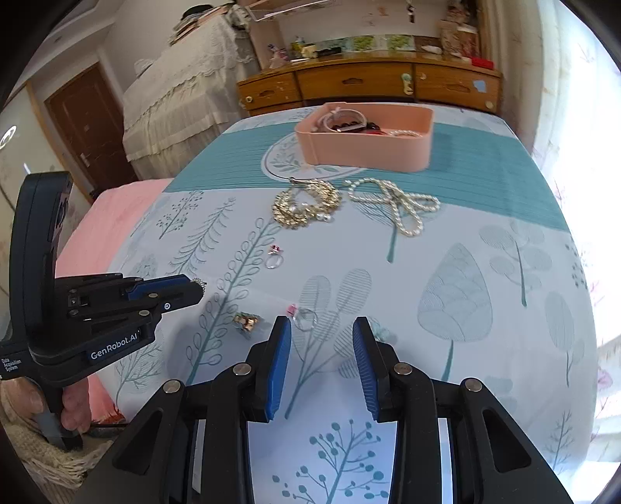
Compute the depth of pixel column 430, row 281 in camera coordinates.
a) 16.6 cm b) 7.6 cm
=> a
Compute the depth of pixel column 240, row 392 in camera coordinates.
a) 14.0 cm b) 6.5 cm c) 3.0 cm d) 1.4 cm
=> b
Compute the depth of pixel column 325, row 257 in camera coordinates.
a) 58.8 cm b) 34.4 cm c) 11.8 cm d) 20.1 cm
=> d
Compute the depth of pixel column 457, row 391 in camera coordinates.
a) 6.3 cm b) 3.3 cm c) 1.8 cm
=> a
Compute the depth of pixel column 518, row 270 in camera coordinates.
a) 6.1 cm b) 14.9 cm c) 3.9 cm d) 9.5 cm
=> b
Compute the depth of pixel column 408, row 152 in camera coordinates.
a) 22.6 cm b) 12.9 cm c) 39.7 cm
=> a
